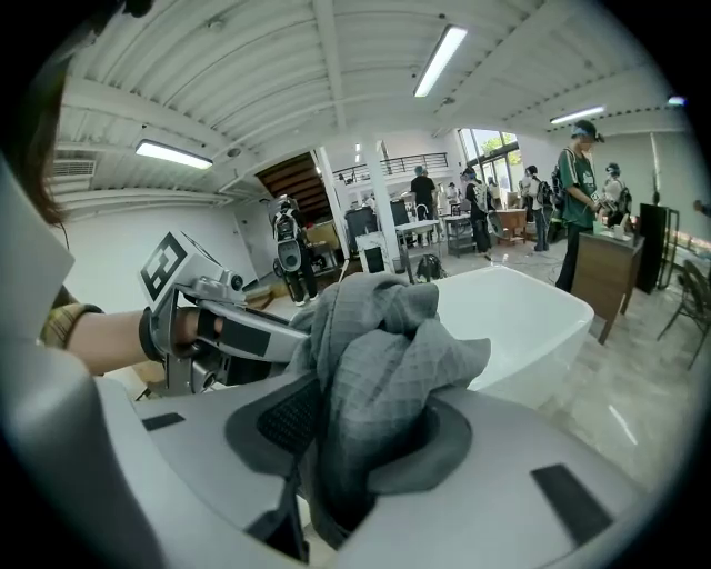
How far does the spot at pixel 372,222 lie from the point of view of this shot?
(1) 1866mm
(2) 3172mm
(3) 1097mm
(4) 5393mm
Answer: 2
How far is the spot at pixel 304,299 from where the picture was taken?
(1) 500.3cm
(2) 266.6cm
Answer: 2
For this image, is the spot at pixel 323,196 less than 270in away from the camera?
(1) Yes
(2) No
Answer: 1
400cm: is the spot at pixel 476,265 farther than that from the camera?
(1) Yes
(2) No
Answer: 2
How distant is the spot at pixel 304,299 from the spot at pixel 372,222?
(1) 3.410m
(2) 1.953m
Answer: 2
